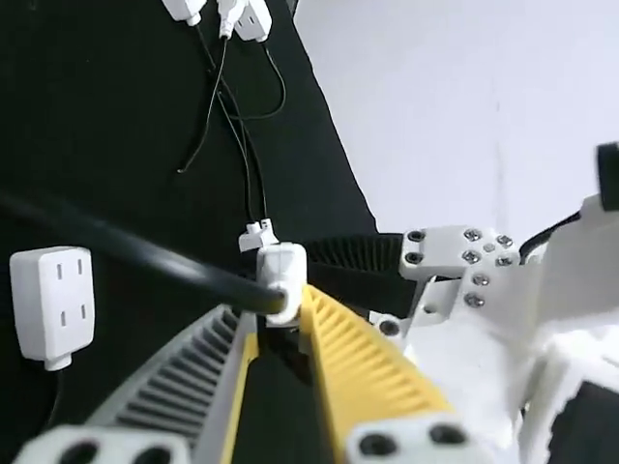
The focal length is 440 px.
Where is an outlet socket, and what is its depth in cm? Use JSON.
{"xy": [53, 303], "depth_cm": 19.3}
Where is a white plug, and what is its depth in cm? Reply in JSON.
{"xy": [281, 274], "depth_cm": 11.9}
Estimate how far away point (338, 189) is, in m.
0.562
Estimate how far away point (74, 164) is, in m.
0.230
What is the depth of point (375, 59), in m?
0.905
